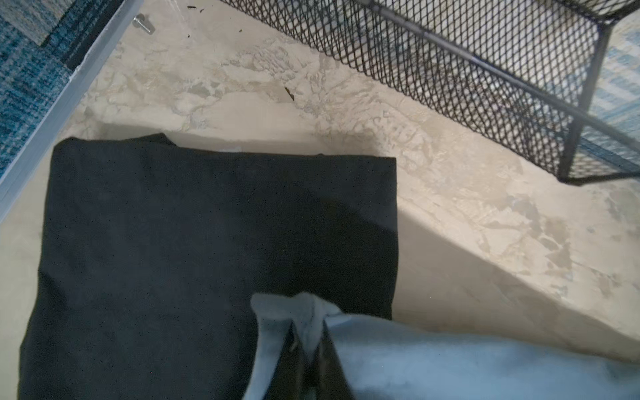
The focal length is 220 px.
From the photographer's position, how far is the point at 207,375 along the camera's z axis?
0.501 feet

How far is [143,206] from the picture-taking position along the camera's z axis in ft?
0.531

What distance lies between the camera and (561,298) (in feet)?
0.709

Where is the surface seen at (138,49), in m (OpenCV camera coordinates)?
(-0.158, -0.126, 0.209)

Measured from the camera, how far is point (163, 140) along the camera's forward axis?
0.193m

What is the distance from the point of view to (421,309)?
0.200m

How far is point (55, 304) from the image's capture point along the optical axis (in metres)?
0.150

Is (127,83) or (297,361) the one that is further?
(127,83)

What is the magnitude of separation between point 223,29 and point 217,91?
62mm

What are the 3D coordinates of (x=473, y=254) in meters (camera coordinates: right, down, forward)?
(0.158, 0.054, 0.213)

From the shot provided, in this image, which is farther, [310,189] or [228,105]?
[228,105]

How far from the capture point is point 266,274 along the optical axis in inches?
6.48

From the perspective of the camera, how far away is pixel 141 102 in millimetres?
201

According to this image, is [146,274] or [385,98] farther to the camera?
[385,98]

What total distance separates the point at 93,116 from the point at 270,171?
165mm

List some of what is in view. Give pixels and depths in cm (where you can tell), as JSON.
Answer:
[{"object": "folded black t-shirt", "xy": [173, 242], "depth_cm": 16.1}, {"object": "loose bolt", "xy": [143, 24], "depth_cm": 21.2}, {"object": "black mesh rack", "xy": [485, 69]}]

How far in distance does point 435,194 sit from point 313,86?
0.509 feet

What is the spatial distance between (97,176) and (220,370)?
154 mm
